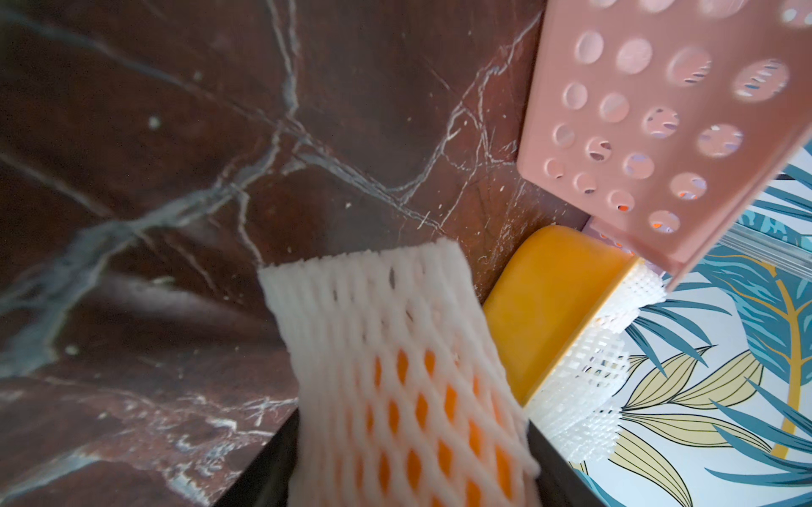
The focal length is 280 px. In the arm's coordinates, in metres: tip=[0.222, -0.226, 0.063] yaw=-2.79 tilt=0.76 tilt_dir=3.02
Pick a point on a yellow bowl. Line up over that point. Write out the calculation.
Yellow bowl: at (549, 298)
Where the gripper would land: (332, 314)
Error right in the image: about 0.124 m
Error up in the image: about -0.051 m (as if seen from straight overhead; perspective puts the point's pixel above the landing spot)
Image right, in the arm's axes = (cos(yaw), sin(yaw)) = (cos(-2.79), sin(-2.79)) = (-0.939, -0.344)
Image up, in the arm's axes = (-sin(yaw), cos(yaw)) = (0.344, -0.939)
Move = error right * image right + error up * image up = 0.124 * (-0.939, -0.344) + (-0.051) * (0.344, -0.939) = (-0.134, 0.005) m
New position = tip + move = (0.222, -0.226) + (-0.134, 0.005) = (0.088, -0.221) m
Distance to move = sqrt((-0.134)^2 + 0.005^2) = 0.134 m
Lined up before moving (within 0.02 m)? 0.134 >= 0.02, so no
